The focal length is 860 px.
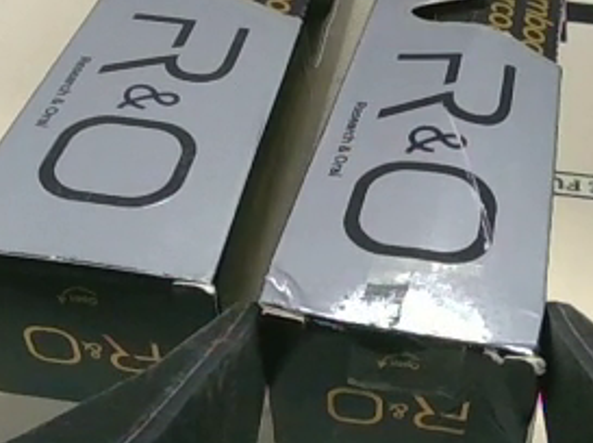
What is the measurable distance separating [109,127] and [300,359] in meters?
0.06

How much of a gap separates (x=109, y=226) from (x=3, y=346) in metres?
0.03

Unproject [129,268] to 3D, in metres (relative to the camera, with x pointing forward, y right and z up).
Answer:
(0.144, -0.027, -0.008)

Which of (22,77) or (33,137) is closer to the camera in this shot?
(33,137)

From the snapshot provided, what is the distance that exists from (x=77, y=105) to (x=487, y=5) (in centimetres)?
9.5

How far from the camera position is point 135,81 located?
0.18 m

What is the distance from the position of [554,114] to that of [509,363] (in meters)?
0.06

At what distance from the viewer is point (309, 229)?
0.482 feet

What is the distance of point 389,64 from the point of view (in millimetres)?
180

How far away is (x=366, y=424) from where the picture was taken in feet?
0.49

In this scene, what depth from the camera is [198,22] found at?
196mm

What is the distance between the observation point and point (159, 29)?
194 mm

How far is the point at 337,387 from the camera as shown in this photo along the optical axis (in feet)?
0.47

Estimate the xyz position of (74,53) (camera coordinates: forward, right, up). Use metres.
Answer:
(0.188, -0.046, 0.036)

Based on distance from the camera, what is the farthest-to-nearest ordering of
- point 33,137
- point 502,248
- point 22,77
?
point 22,77 > point 33,137 > point 502,248

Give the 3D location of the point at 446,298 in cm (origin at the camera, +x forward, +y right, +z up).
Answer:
(13.5, 2.4, -1.2)

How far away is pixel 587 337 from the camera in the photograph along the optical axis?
4.68 inches

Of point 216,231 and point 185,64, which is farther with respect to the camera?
point 185,64

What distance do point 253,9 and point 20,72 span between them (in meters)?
0.08

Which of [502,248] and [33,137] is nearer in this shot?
[502,248]

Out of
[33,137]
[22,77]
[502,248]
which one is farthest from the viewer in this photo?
[22,77]

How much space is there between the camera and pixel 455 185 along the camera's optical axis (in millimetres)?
154

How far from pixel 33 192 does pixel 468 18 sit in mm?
102
